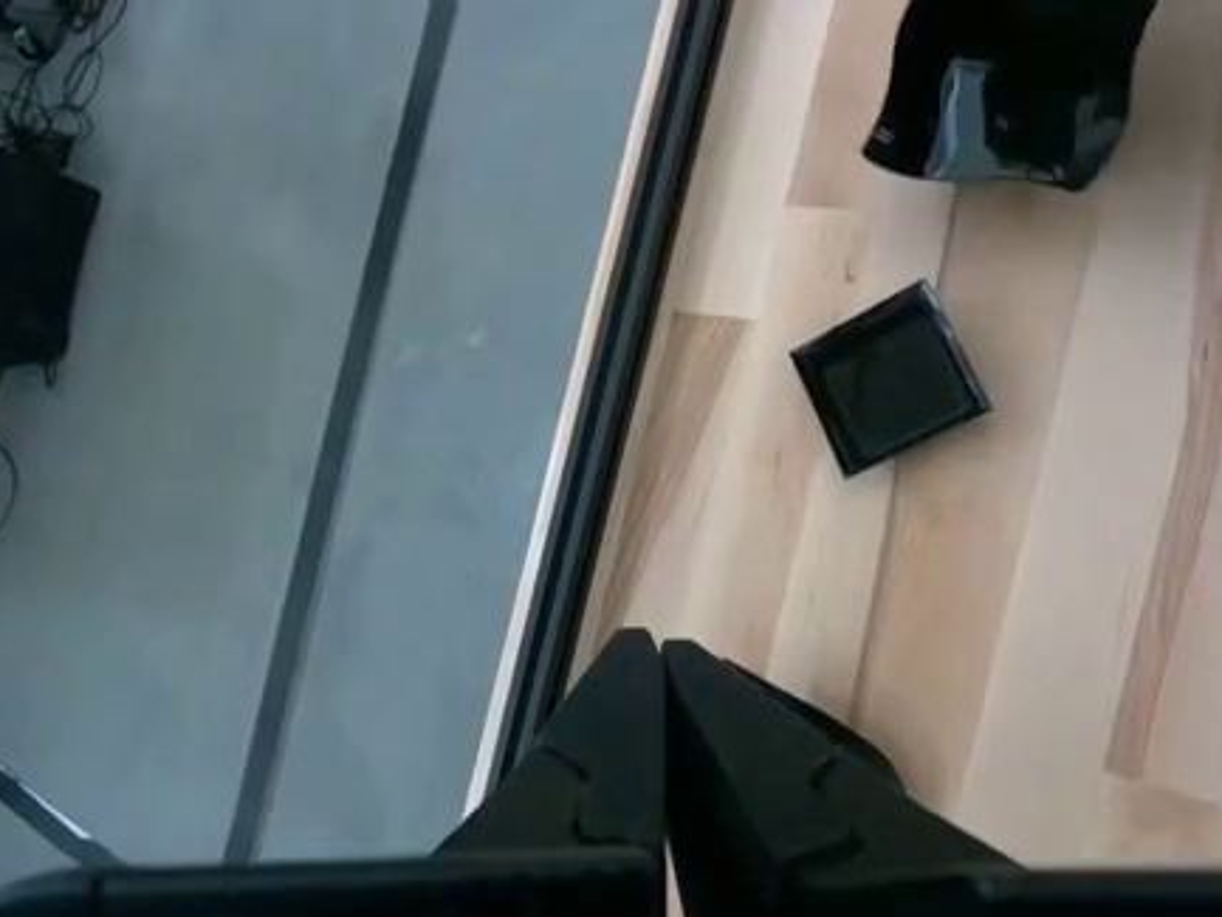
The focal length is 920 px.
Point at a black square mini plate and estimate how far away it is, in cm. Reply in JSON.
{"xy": [890, 376], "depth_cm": 37.6}
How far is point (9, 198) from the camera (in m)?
2.190
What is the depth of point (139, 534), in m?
2.094
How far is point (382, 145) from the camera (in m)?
1.819
